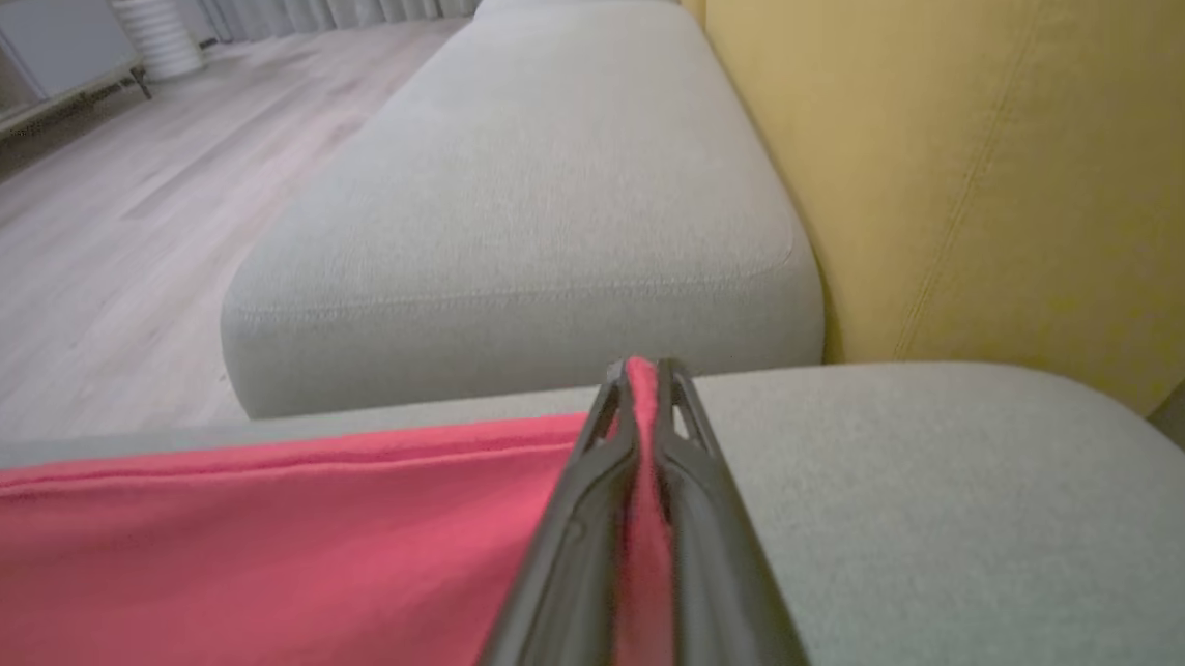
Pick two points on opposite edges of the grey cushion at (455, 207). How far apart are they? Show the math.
Physical size ≈ 50.4 cm
Opposite edges: (273, 225), (777, 176)
Apparent size = √((777 - 273)² + (225 - 176)²) = 506 px
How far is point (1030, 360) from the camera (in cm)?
38.0
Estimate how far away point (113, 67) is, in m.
1.989
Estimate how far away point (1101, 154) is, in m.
0.276
